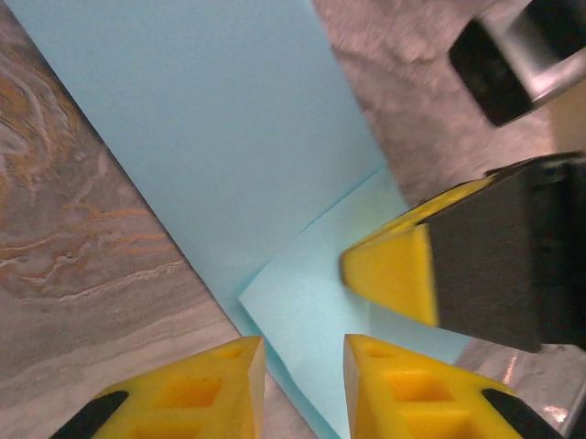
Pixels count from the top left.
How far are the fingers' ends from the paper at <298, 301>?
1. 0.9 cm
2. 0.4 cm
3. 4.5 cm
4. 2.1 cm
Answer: 3
